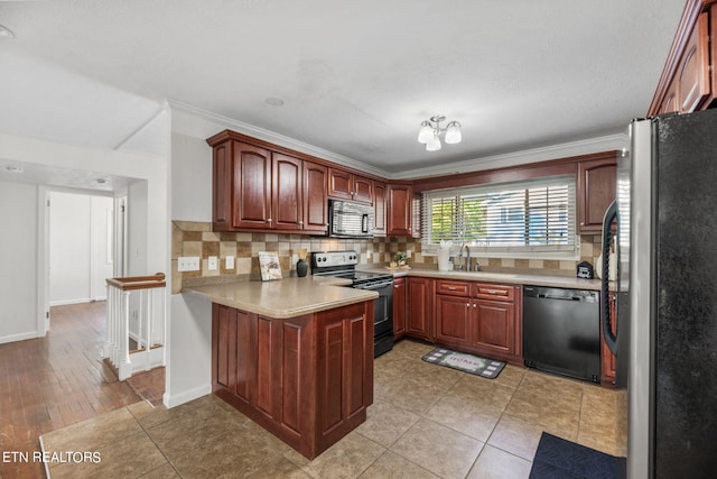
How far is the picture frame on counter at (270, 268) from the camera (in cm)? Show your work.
Endpoints: (270, 251), (270, 281)
Real span ≈ 28.5 cm
Apparent span = 281 - 251 = 30 px
Focal length ≈ 310 px
Distance = focal length * real span / apparent span = 310 * 28.5 / 30 = 294.5 cm
